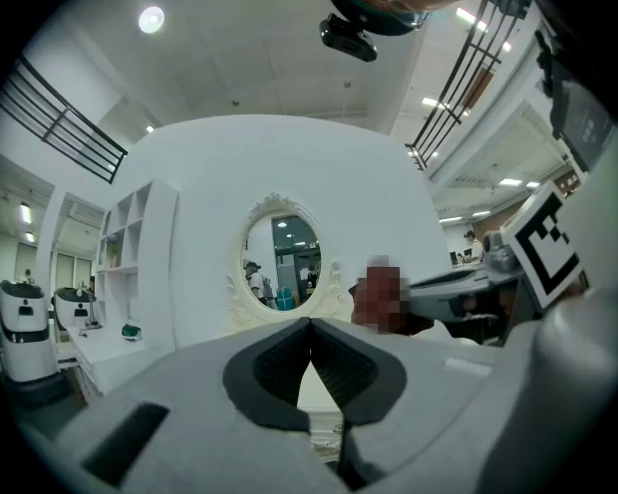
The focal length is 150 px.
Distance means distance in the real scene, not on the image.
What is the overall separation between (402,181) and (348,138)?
1.770 ft

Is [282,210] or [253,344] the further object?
[282,210]

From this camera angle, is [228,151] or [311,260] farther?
[228,151]

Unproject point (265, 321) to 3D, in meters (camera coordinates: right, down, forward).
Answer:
(-0.235, 0.405, 0.759)

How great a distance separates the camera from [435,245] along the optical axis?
81.3 cm

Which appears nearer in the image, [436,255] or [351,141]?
[436,255]

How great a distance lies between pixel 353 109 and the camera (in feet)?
12.160

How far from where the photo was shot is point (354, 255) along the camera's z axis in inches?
32.68

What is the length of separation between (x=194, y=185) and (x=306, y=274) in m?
1.167

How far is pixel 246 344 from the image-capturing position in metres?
0.069

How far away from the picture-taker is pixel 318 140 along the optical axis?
1.034m

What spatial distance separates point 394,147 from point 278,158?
0.928 m

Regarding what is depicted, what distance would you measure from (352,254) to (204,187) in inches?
47.38

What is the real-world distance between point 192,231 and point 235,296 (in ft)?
1.962

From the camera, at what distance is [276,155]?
1.022 meters

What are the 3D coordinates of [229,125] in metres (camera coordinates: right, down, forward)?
(-0.810, -1.239, 1.182)

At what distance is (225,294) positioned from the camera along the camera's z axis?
83.1 centimetres

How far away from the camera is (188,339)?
0.774m

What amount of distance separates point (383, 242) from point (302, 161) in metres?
0.773

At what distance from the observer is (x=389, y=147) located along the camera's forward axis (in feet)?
3.262

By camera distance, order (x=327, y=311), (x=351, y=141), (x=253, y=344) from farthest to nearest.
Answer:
(x=351, y=141)
(x=327, y=311)
(x=253, y=344)

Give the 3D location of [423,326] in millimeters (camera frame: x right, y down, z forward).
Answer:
(130, 91, 137)

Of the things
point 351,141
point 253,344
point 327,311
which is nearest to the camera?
point 253,344
